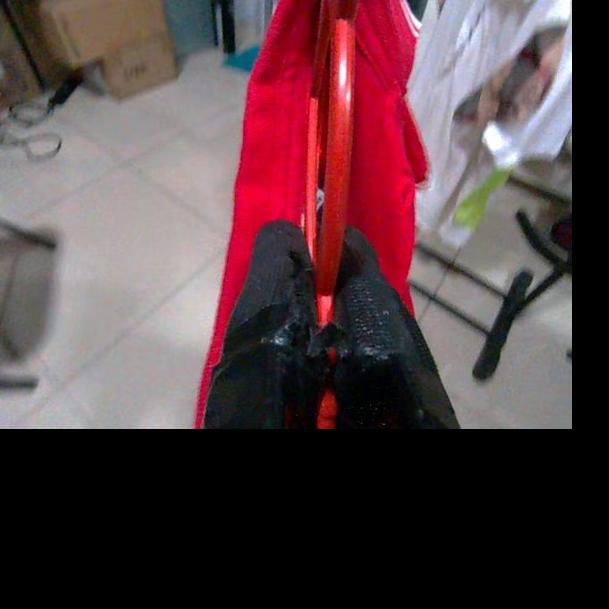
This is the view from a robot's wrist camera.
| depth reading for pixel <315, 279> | 7.1cm |
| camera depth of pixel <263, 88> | 13.7cm |
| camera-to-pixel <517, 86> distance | 49.0cm |
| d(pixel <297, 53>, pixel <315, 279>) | 9.4cm |
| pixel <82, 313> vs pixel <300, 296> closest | Pixel <300, 296> |
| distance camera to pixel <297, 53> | 13.2cm |
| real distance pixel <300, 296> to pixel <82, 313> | 98.2cm |
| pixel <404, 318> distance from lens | 6.6cm |
